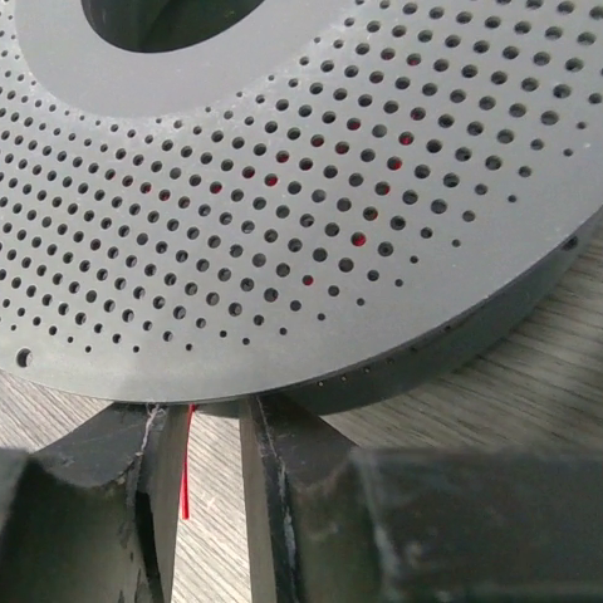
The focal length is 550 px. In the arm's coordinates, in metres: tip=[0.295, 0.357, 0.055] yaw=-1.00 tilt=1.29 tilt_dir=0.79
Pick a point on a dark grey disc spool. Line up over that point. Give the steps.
Dark grey disc spool: at (269, 207)
Where the gripper would land: (211, 364)
Error right in the image ≈ 0.045 m
Error up in the image ≈ 0.015 m
Image right, in the arm's axes = (cos(yaw), sin(yaw)) = (cos(-1.00), sin(-1.00)) = (0.540, -0.841)
Image up, in the arm's axes = (-sin(yaw), cos(yaw)) = (0.841, 0.540)
Move = error right * image right + error up * image up = 0.045 * (0.540, -0.841) + 0.015 * (0.841, 0.540) = (0.037, -0.030) m
Goal = tip + move = (0.295, 0.357) + (0.037, -0.030) = (0.332, 0.327) m
Distance to move = sqrt(0.037^2 + (-0.030)^2) = 0.048 m
Lined up before the move (within 0.02 m)? 0.048 >= 0.02, so no
